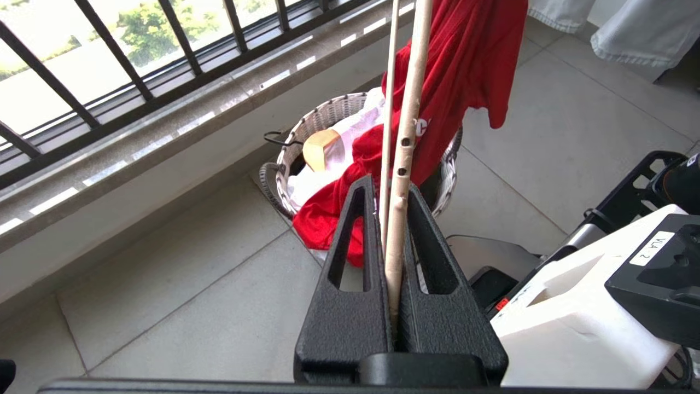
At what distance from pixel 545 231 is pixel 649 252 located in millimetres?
886

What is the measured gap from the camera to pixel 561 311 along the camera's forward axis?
0.937ft

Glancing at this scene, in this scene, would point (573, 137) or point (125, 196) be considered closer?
point (125, 196)

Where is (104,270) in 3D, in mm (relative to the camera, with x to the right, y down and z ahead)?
(-705, 191, 999)

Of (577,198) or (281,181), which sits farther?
(577,198)

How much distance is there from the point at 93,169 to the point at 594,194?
1429mm

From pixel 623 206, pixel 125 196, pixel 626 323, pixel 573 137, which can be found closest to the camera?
pixel 626 323

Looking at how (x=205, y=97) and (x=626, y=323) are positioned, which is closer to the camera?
(x=626, y=323)

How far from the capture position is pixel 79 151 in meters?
0.872

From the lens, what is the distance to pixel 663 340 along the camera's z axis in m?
0.241

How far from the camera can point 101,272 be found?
99.5cm

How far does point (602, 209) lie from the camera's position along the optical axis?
548 mm

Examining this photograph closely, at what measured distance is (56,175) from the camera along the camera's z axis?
0.835 meters

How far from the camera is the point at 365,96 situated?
0.842 m

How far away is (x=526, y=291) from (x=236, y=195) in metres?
0.904

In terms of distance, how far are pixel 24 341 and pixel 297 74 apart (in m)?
0.999

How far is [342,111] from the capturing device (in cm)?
85.3

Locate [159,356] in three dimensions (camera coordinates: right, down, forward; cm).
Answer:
(-48.6, 38.8, 89.1)

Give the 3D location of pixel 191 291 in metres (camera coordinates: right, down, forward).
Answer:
(-0.444, 0.246, 0.978)

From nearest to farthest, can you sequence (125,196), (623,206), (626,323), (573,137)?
(626,323), (623,206), (125,196), (573,137)

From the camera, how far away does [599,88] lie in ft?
4.369

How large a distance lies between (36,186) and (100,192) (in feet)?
0.456

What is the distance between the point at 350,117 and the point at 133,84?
23.88 inches
